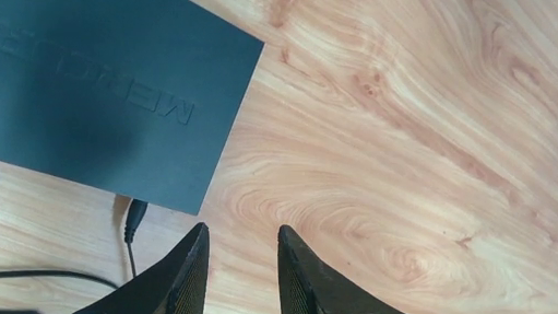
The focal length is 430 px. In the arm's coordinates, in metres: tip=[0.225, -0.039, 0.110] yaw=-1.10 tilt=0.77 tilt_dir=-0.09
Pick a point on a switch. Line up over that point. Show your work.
Switch: at (54, 70)
Where the gripper would land: (172, 179)
Offset right in the image ≈ -0.051 m
Offset up in the image ≈ 0.054 m
Image right, in the arm's axes = (cos(yaw), sin(yaw)) = (cos(-1.10), sin(-1.10)) = (0.454, -0.891)
Image up, in the arm's axes = (-sin(yaw), cos(yaw)) = (0.891, 0.454)
Move = offset right × image right + offset up × image up = -0.051 × (0.454, -0.891) + 0.054 × (0.891, 0.454) = (0.025, 0.070) m
New position = tip + move = (0.225, -0.039) + (0.025, 0.070) = (0.250, 0.031) m
Distance to move = √(0.025² + 0.070²) = 0.074 m
Already lined up (within 0.02 m)? 0.074 ≥ 0.02, so no
